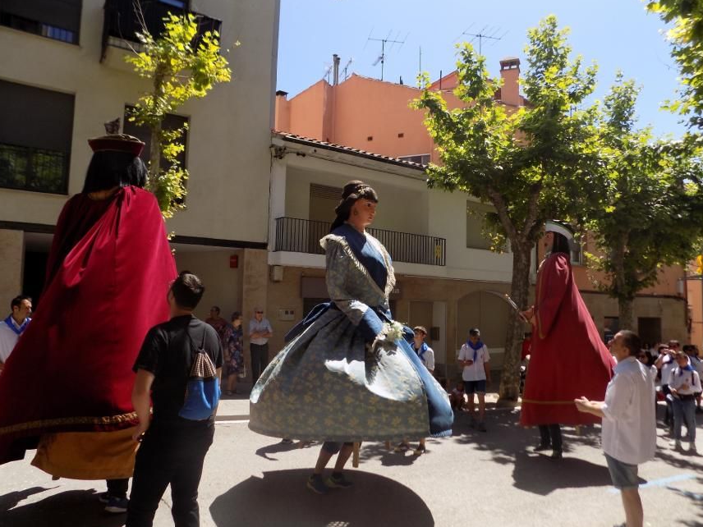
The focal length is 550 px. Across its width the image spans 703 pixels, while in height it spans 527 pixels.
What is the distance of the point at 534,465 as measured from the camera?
575cm

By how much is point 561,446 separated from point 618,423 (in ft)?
8.17

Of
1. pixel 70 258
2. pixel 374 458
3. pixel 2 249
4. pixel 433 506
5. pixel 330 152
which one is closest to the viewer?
pixel 70 258

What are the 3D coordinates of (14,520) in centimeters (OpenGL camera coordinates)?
(-217, -165, -354)

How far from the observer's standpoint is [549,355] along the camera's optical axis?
19.4 ft

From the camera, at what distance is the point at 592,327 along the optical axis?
6.01m

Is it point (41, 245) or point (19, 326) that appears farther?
point (41, 245)

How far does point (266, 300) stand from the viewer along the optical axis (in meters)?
13.1

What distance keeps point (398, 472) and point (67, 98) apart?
10.2 m

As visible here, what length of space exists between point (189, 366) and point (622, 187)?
12.2 m

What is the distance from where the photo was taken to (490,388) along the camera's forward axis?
14112 millimetres

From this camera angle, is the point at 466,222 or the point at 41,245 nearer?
the point at 41,245

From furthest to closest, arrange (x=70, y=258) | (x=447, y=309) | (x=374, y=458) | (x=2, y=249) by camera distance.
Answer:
(x=447, y=309) → (x=2, y=249) → (x=374, y=458) → (x=70, y=258)

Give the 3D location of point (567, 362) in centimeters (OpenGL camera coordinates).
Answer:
(226, -103, -582)

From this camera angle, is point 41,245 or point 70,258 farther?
point 41,245

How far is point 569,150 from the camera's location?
32.1ft

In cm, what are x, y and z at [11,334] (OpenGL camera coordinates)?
(-342, -71, -551)

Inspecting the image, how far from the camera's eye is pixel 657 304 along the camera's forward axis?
23.7 m

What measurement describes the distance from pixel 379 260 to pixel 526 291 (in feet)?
24.8

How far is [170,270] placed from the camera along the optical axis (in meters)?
3.86

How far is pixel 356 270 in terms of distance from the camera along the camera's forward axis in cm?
408

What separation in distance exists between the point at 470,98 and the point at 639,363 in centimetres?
838

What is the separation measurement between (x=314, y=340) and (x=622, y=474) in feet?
7.28
